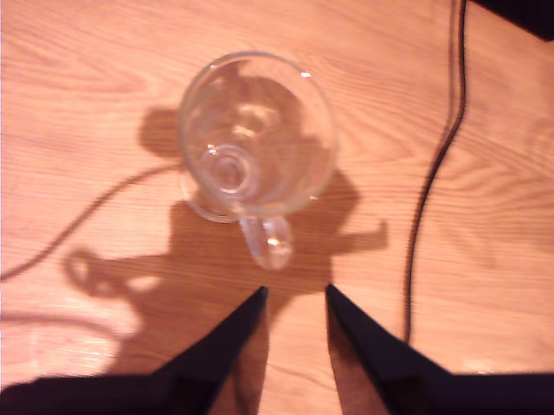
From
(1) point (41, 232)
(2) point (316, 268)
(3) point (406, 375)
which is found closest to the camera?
(3) point (406, 375)

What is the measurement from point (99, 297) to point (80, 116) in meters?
0.110

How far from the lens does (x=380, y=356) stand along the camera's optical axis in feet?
0.279

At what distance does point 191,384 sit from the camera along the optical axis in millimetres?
64

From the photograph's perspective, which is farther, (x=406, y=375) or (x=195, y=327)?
(x=195, y=327)

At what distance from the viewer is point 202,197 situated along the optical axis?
0.829 feet

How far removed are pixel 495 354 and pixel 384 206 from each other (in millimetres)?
145

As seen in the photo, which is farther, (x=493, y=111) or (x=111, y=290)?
(x=493, y=111)

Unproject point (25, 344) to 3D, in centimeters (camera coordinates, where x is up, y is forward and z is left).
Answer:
(-7.2, 21.8, 14.5)

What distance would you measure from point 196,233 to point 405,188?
6.25 inches

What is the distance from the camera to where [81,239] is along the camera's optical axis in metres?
0.231

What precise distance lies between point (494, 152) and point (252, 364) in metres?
0.299

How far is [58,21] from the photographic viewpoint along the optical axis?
241 millimetres

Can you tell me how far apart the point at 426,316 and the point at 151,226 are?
20.5 cm

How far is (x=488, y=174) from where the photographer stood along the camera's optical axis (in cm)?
32.0

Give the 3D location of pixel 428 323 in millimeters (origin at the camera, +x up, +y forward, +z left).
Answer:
(-80, 290, -104)

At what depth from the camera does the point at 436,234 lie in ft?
0.986

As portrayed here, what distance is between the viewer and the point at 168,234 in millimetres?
246

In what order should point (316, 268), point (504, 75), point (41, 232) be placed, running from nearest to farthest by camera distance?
point (41, 232), point (316, 268), point (504, 75)

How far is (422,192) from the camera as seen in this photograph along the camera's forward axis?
0.301 m

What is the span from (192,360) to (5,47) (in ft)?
0.802

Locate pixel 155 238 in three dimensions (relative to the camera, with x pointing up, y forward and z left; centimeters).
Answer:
(-1.4, 24.3, 8.2)

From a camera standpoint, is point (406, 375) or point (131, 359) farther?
point (131, 359)
